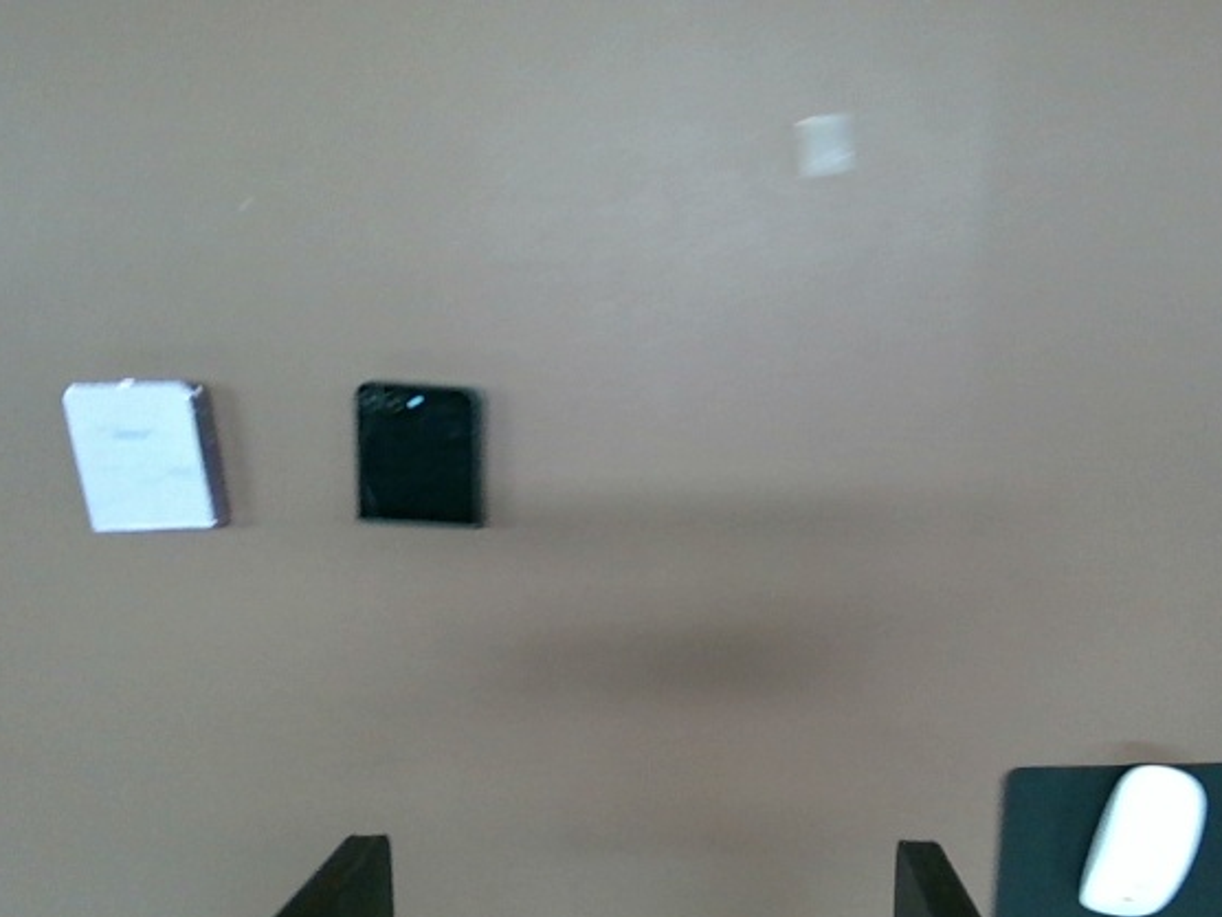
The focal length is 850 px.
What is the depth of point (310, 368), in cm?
49.4
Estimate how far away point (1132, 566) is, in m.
0.528
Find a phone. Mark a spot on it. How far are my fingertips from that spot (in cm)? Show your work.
Where the fingertips would meet: pixel (645, 859), depth: about 16.4 cm
Phone: pixel (416, 429), depth: about 49.6 cm
Forward = object depth - fingertip depth = 49.6 - 16.4 = 33.2 cm
Right of the fingertips: about -15.4 cm
Down from the fingertips: about -12.5 cm
Total distance = sqrt(forward^2 + right^2 + down^2) = sqrt(33.2^2 + (-15.4)^2 + (-12.5)^2) = 38.7 cm
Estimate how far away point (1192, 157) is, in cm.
47.0
